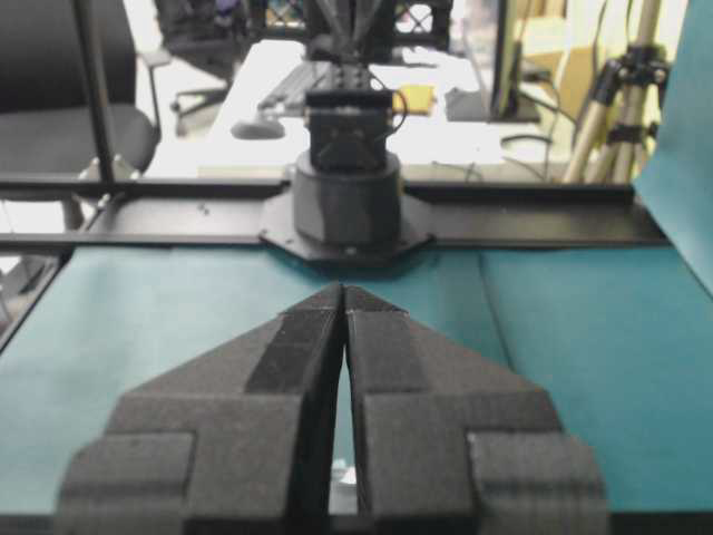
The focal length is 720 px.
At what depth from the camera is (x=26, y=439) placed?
20.85 inches

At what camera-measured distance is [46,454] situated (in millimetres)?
519

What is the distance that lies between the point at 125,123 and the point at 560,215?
4.559 feet

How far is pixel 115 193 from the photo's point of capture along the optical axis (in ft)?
2.861

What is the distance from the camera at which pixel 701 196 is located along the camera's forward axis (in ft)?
2.341

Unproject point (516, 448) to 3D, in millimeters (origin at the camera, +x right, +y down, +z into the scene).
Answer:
(18, 19, 79)

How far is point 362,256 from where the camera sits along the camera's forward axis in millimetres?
726

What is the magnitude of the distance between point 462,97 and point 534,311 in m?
0.811

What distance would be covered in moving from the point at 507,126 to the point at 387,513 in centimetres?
128.8

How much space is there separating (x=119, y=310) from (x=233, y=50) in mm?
3312

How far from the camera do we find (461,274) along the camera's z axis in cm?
73.0

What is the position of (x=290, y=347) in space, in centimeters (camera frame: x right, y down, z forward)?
(-0.9, 1.1, 11.1)

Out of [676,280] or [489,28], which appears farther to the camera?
[489,28]

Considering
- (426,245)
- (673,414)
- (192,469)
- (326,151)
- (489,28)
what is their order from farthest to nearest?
(489,28)
(426,245)
(326,151)
(673,414)
(192,469)

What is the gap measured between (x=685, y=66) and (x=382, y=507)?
748 mm

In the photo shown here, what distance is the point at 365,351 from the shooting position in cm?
10.9

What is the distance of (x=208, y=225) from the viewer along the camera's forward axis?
32.23 inches

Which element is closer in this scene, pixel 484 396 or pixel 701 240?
pixel 484 396

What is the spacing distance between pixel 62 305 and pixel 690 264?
624 mm

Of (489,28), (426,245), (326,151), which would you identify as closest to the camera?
(326,151)

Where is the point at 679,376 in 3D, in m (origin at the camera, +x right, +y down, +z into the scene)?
(0.271, 0.081, 0.599)

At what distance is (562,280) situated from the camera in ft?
2.393

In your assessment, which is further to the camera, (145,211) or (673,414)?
(145,211)
